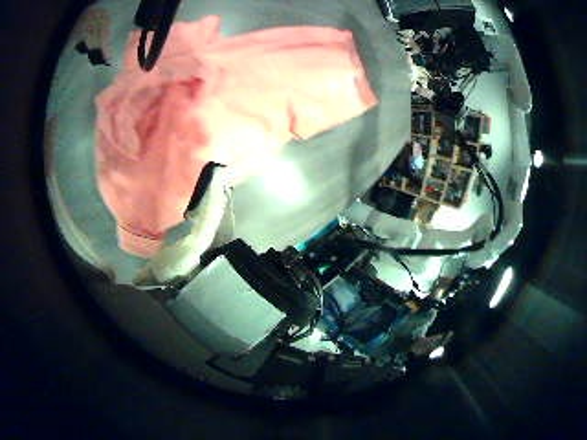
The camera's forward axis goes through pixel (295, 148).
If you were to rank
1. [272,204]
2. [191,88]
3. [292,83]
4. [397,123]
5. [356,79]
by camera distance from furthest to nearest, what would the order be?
[397,123]
[356,79]
[272,204]
[292,83]
[191,88]

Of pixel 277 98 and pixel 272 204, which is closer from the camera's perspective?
pixel 277 98

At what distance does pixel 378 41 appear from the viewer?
1.301ft

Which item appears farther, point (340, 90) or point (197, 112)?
point (340, 90)

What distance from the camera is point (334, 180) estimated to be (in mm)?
362

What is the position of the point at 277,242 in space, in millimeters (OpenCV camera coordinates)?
(-44, 231, 297)

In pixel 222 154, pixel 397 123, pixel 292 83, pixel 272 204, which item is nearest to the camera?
pixel 222 154

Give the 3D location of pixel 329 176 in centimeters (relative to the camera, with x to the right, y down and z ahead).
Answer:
(8.6, 7.3, 34.7)

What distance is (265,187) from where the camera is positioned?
25.7 centimetres

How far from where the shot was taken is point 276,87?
0.708 ft

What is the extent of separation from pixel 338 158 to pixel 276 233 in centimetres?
24.2

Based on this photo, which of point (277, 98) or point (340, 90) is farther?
point (340, 90)

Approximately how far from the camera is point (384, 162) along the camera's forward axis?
0.523 metres

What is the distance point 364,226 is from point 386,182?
2.435 m

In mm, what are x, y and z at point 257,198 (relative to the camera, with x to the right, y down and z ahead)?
(-73, 97, 252)

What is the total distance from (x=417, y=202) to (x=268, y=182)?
2822 mm

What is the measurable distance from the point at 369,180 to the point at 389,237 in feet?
0.747

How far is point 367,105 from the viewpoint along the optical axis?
36.5 centimetres

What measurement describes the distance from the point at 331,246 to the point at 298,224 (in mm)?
354

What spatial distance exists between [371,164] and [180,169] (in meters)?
0.526

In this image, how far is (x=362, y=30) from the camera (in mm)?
337

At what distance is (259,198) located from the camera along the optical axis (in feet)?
0.834

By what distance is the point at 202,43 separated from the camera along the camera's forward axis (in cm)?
13.9
